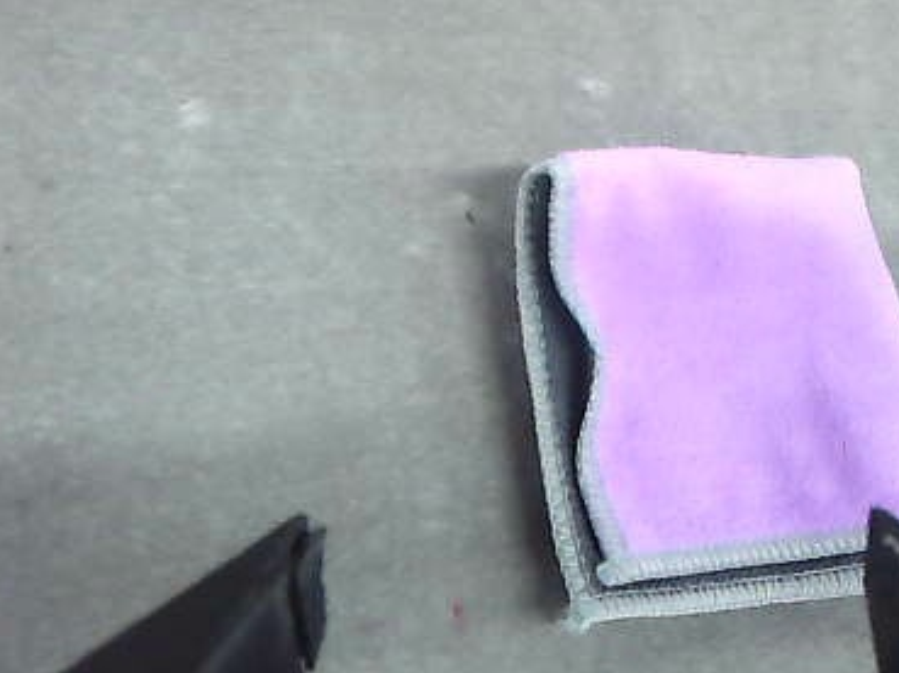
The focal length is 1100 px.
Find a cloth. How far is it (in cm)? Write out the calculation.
Position in the image: (732, 388)
Endpoints: (703, 152), (769, 598)
Span in pixels = √((769 - 703)² + (598 - 152)²) = 451 px
Actual span ≈ 12.6 cm
Depth = focal length · actual span / span in pixels = 1100 · 12.6 / 451 = 30.7 cm
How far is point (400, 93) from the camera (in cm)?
33.7
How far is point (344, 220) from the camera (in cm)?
31.2
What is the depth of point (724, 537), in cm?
30.1
